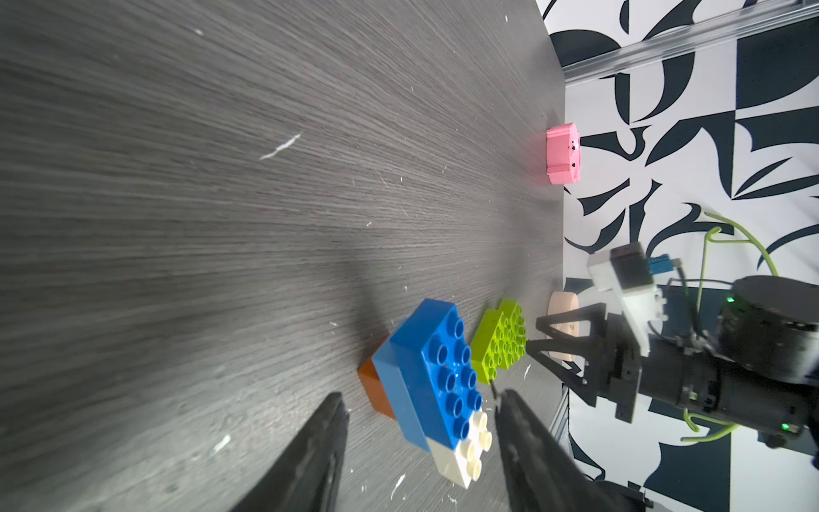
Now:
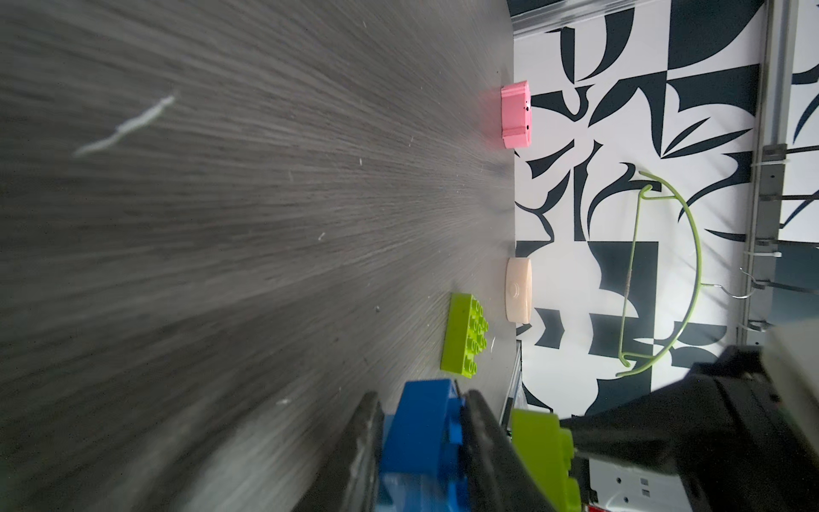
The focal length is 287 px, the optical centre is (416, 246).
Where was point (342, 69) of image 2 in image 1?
[393, 118]
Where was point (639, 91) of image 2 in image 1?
[703, 131]
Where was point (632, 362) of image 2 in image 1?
[704, 429]
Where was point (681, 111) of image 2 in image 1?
[754, 150]
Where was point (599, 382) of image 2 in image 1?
[662, 446]
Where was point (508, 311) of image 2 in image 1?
hidden
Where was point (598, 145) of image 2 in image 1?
[656, 184]
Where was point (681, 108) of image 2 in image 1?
[755, 147]
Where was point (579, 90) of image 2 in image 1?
[634, 130]
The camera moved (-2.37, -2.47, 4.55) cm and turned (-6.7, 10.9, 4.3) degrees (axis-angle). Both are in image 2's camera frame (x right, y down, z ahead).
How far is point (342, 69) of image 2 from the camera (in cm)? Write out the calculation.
Same point in image 1: (393, 118)
Lens distortion: small, but non-square pixels can throw off triangulation
Depth by eye ≈ 12.3 cm
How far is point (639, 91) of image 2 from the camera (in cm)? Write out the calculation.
Same point in image 1: (703, 131)
Lens distortion: small, but non-square pixels can throw off triangulation
Depth by eye ≈ 59.6 cm
